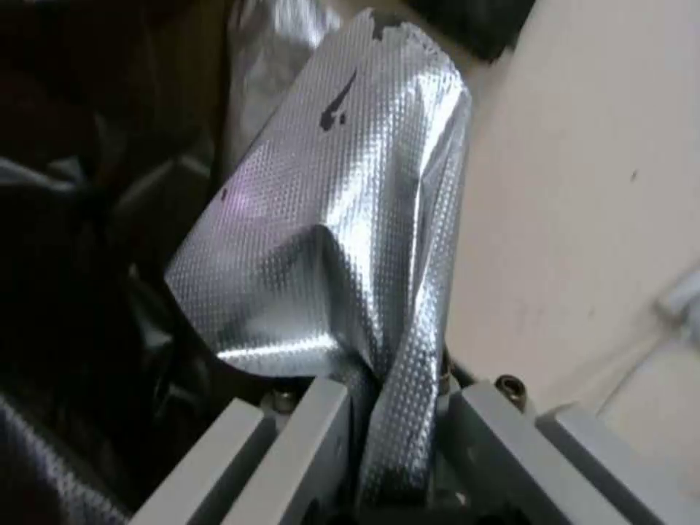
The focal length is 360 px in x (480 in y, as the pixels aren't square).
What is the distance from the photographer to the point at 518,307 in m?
0.513

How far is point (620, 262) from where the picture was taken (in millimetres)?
432

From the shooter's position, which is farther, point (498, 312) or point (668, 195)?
point (498, 312)

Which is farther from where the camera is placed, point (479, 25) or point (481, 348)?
point (481, 348)

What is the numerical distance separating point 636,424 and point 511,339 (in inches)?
7.72

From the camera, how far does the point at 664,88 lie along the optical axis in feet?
1.157

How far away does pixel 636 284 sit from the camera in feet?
1.423

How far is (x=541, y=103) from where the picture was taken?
39.9 cm

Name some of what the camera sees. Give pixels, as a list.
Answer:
- bag (397, 429)

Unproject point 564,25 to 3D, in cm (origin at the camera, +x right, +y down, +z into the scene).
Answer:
(22.4, -18.7, 36.5)

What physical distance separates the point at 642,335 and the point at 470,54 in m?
0.353

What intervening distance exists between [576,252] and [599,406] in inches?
8.00

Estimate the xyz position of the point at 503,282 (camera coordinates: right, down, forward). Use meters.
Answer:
(0.220, 0.020, 0.508)

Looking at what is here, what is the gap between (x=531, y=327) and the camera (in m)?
0.519

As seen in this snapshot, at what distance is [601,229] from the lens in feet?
1.395

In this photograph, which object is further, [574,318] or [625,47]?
[574,318]

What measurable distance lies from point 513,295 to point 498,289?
2.2cm

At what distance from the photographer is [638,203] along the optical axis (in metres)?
0.399
